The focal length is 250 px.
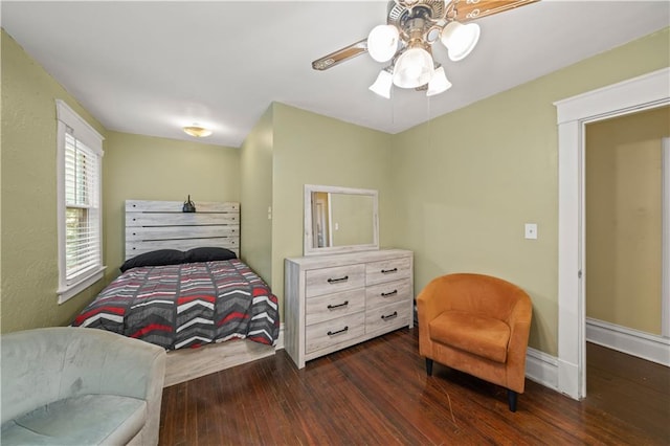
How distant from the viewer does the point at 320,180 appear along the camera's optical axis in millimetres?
2787

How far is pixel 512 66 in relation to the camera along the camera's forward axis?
1.89 metres

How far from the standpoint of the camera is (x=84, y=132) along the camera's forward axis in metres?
2.56

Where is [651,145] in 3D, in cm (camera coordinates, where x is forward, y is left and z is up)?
(231, -292, 72)

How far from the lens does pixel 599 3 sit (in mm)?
1342

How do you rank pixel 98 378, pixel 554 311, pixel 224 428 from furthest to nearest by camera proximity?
pixel 554 311 → pixel 224 428 → pixel 98 378

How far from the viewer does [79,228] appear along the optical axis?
2605mm

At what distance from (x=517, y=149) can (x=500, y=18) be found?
1.10 meters

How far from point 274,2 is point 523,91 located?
2.07 metres

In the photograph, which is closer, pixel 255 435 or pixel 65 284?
pixel 255 435

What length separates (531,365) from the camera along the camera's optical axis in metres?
2.05

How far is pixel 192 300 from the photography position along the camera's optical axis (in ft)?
6.77

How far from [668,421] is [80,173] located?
519 cm

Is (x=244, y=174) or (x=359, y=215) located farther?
(x=244, y=174)

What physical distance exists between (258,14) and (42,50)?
5.32 feet

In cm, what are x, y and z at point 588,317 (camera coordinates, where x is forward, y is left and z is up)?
(263, -267, -100)

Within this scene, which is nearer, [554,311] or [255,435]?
[255,435]

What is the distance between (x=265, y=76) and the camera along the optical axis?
2059 millimetres

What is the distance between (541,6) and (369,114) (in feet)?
5.32

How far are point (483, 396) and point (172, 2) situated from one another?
318 cm

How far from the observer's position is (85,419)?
3.63ft

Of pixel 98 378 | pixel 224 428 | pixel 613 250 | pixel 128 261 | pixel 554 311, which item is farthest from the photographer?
pixel 128 261

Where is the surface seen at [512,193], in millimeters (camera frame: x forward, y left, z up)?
(2189, -1553, 261)
